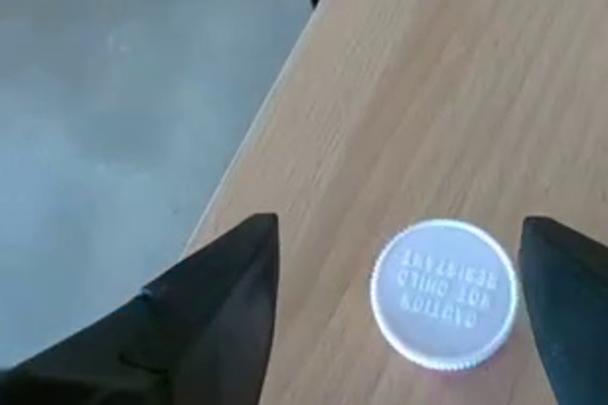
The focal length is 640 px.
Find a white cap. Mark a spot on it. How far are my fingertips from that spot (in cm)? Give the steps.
Where the fingertips would meet: at (413, 248), depth ≈ 11.0 cm
White cap: at (443, 277), depth ≈ 11.4 cm
Forward = object depth − fingertip depth = 11.4 − 11.0 = 0.4 cm
Right of the fingertips ≈ 0.6 cm
Down from the fingertips ≈ 0.6 cm
Straight-line distance = √(forward² + right² + down²) = √(0.4² + 0.6² + 0.6²) = 0.9 cm
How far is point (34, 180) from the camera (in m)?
1.367
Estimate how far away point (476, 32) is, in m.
0.197
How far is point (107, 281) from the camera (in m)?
1.237
